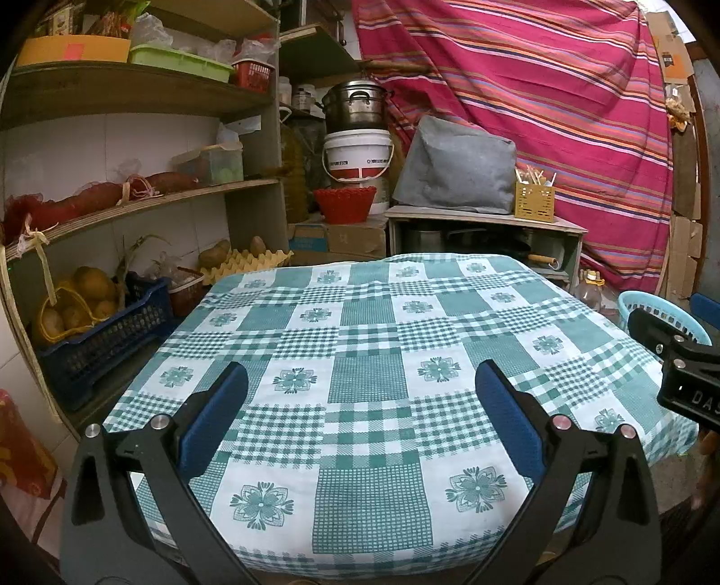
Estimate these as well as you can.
The point at (514, 414) is less than 10 centimeters from camera, true?
a. Yes
b. No
a
The point at (578, 324) — depth?
a. 33 centimeters
b. 17 centimeters
a
What is the distance between the point at (393, 370) and the point at (577, 353), measured point to point?
a. 25 centimeters
b. 14 centimeters
a
For this image, determine the depth of the point at (566, 376).
a. 24 centimeters
b. 10 centimeters
c. 15 centimeters
d. 6 centimeters
a
Check if the point at (577, 353) is closer to camera than the point at (341, 84).
a. No
b. Yes
b
How far back from the lens is the point at (388, 141)?
a. 107 centimeters
b. 50 centimeters
c. 232 centimeters
d. 23 centimeters
a
how far apart the point at (578, 324) and the point at (514, 414)
a. 19 centimeters
b. 75 centimeters
c. 10 centimeters
d. 38 centimeters
d
